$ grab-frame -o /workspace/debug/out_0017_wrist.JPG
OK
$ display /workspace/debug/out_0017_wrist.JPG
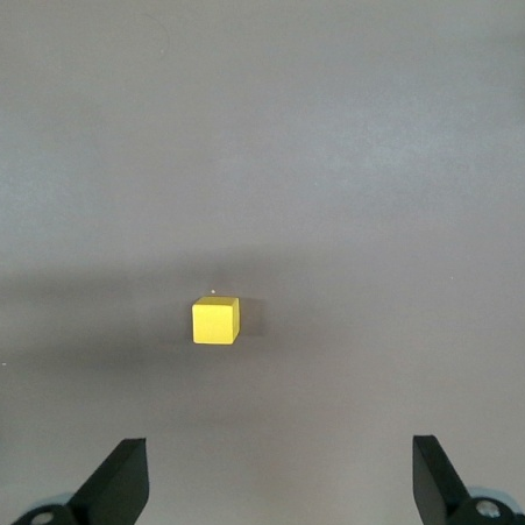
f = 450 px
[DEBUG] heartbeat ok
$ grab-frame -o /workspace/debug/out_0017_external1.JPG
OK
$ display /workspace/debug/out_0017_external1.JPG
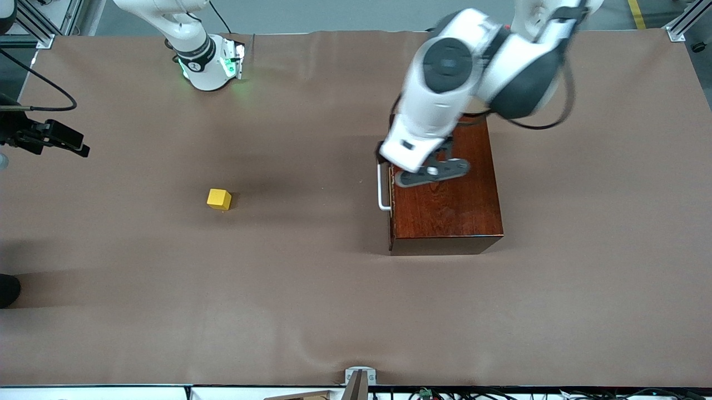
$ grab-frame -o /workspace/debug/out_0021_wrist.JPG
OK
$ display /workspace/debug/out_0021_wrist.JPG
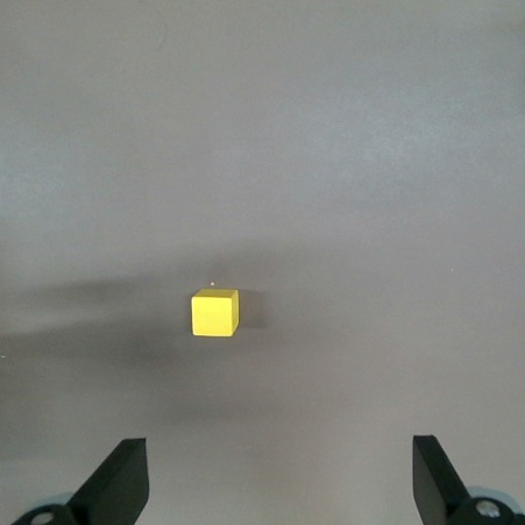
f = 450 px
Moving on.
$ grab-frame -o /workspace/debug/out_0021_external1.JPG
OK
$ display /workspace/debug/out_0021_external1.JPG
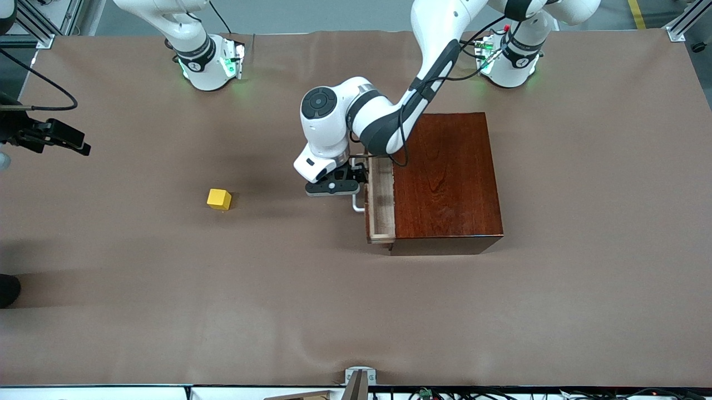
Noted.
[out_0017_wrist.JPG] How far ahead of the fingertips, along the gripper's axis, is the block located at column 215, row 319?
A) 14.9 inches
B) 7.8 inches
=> A)
